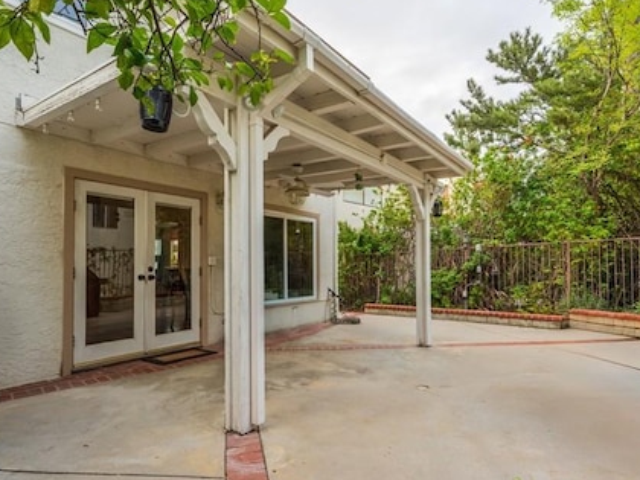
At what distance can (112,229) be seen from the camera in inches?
200

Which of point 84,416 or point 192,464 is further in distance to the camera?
point 84,416

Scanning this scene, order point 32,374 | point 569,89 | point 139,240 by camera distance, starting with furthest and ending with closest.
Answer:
point 569,89, point 139,240, point 32,374

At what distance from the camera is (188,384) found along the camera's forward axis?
421cm

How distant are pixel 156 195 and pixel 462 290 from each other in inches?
251

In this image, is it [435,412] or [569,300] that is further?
[569,300]

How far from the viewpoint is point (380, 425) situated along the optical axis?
10.2ft

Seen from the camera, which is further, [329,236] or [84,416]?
[329,236]

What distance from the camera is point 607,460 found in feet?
8.11

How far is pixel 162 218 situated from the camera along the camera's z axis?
220 inches

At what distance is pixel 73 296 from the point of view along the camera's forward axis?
15.3ft

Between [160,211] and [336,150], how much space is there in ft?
8.37

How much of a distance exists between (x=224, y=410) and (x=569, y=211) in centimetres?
745

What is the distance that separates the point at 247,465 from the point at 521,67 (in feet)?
50.7

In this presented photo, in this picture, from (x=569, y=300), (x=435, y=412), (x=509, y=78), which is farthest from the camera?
(x=509, y=78)

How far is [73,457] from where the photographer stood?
2.71 metres

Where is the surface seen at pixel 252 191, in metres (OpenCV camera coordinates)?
(-0.50, -0.36, 3.26)

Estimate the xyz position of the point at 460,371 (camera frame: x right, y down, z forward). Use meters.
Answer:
(1.60, 1.48, 4.64)

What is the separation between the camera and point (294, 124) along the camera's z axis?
3.79 meters

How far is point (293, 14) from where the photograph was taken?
318 cm

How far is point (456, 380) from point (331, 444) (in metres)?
1.99

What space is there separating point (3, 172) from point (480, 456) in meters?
4.81

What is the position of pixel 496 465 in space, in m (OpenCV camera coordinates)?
(1.07, 1.37, 2.46)
